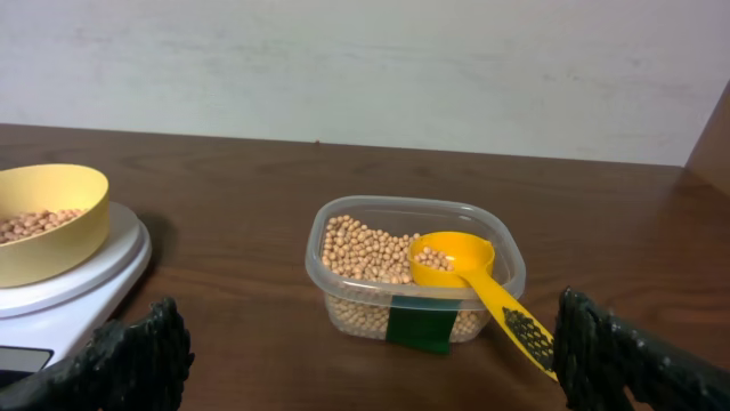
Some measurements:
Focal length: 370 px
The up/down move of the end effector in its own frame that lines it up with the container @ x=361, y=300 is 3.4 inches down.
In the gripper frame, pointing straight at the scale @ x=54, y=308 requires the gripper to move down.
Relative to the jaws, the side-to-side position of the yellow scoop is 3.3 inches right.
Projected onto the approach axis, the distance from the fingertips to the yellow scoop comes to 7.3 inches.
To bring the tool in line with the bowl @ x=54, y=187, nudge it left.
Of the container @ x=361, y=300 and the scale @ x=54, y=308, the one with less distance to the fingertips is the container.
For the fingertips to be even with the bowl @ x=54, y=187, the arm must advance 8.7 inches.
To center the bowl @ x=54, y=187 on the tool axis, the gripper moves 10.6 inches left and 1.9 inches down.
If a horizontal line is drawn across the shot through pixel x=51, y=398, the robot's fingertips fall above it.
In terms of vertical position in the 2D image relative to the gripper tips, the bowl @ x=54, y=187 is further up.
